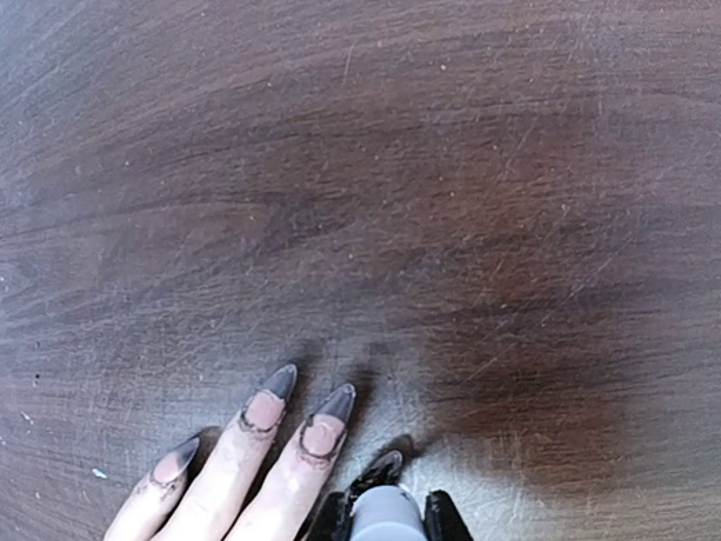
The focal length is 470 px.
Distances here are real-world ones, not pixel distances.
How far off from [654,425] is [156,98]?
0.193 meters

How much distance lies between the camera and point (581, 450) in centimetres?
11.2

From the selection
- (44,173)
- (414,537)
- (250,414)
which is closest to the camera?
(414,537)

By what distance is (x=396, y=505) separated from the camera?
80 millimetres

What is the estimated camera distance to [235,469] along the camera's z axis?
0.408ft

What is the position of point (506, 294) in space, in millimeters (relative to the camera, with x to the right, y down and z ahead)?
(38, 6, 117)

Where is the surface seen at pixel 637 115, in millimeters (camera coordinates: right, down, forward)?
(72, -41, 103)

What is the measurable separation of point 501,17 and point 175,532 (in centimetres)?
18.6

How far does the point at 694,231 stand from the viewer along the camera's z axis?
10.0 cm

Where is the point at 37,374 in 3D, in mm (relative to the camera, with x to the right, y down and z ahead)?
(-157, 51, 187)

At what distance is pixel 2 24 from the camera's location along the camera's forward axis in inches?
7.91

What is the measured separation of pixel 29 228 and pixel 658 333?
251 mm

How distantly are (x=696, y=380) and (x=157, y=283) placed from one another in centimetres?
17.2

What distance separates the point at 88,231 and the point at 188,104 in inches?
2.67

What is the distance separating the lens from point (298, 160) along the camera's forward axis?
135 millimetres

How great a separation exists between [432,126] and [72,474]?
22.0cm

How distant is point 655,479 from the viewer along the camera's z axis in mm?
104

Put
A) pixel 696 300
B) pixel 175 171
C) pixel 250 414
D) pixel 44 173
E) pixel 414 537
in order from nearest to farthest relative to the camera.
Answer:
pixel 414 537, pixel 696 300, pixel 250 414, pixel 175 171, pixel 44 173

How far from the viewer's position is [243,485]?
0.126m

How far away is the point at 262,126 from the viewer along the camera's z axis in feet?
0.455

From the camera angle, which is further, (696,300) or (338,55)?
(338,55)

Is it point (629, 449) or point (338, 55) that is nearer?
point (629, 449)

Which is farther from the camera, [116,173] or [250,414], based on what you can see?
[116,173]
